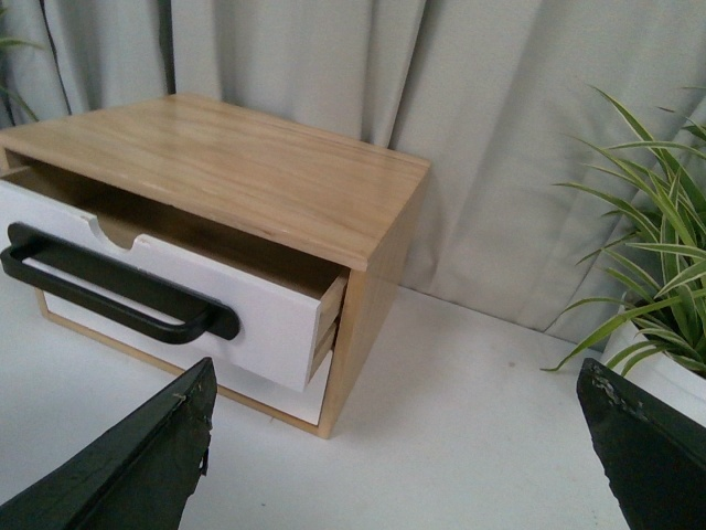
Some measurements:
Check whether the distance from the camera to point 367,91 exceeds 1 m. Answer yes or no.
No.
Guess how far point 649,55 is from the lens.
~42.3 cm.
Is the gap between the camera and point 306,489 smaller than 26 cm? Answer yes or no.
No.
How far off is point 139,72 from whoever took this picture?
~58.0 cm.
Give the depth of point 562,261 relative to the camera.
~55.4 cm.
